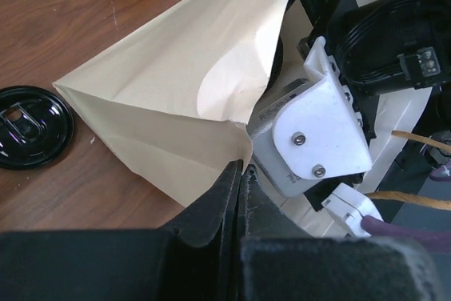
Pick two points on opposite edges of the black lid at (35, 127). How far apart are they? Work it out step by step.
True size ≈ 8.5 cm
Edges: (35, 87), (35, 166)
Size in pixels = 166 - 87 = 79 px
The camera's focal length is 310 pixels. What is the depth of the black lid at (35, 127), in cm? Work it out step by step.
Depth = focal length · true size / size in pixels = 310 · 8.5 / 79 = 33.4 cm
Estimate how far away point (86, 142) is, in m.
0.363
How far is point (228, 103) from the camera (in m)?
0.141
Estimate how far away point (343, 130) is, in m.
0.129
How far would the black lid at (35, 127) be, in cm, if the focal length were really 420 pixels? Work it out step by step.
Depth = focal length · true size / size in pixels = 420 · 8.5 / 79 = 45.2 cm
